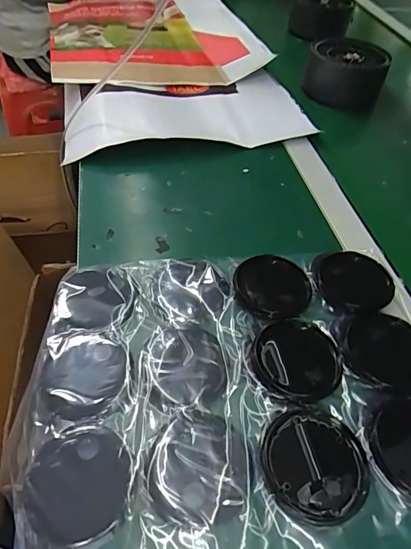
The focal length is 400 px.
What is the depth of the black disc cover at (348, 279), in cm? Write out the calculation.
Opposite edges: (314, 282), (393, 282)
True size ≈ 8.2 cm
Size in pixels = 393 - 314 = 79 px
Distance from the camera = focal length × true size / size in pixels = 400 × 8.2 / 79 = 41.5 cm
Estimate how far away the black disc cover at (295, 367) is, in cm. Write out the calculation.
Opposite edges: (250, 362), (341, 362)
True size ≈ 7.9 cm
Size in pixels = 341 - 250 = 91 px
Distance from the camera = focal length × true size / size in pixels = 400 × 7.9 / 91 = 34.7 cm
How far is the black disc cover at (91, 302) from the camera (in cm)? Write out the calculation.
Opposite edges: (56, 297), (136, 297)
True size ≈ 7.6 cm
Size in pixels = 136 - 56 = 80 px
Distance from the camera = focal length × true size / size in pixels = 400 × 7.6 / 80 = 38.0 cm
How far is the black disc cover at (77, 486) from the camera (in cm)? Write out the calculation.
Opposite edges: (77, 434), (77, 543)
True size ≈ 7.6 cm
Size in pixels = 543 - 434 = 109 px
Distance from the camera = focal length × true size / size in pixels = 400 × 7.6 / 109 = 27.9 cm
